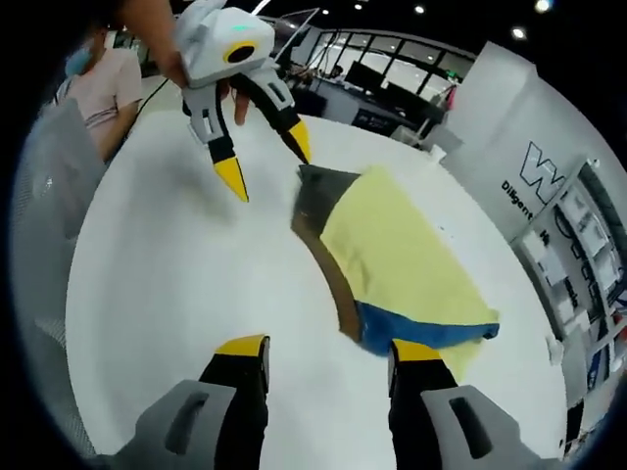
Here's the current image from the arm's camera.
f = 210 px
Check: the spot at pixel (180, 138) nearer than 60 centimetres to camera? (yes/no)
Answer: Yes
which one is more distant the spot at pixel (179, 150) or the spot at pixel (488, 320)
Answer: spot at pixel (179, 150)
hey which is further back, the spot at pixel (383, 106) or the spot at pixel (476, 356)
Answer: spot at pixel (383, 106)
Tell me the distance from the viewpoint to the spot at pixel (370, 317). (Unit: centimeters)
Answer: 18.8
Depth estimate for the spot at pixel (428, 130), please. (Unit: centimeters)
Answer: 205.9
